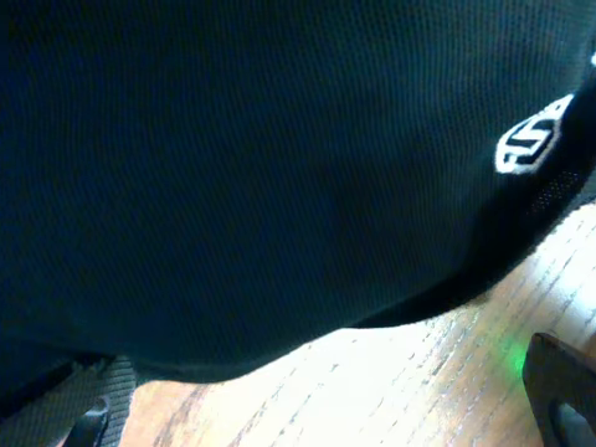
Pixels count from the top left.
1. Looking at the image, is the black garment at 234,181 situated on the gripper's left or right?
left
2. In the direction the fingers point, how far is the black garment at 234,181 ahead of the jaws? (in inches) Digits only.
0.2
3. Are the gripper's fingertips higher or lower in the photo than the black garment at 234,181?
lower
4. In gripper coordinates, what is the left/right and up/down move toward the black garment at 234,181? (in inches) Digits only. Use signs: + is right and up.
(-0.7, 1.8)
